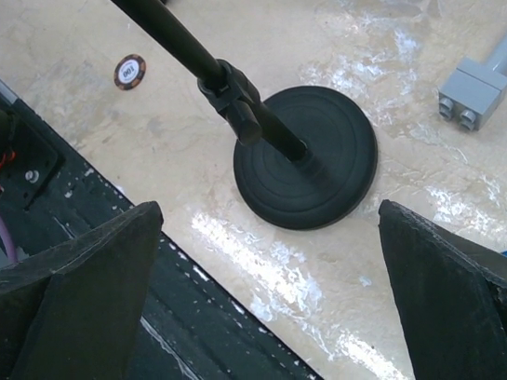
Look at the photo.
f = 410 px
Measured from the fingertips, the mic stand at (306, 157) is sixteen centimetres away.
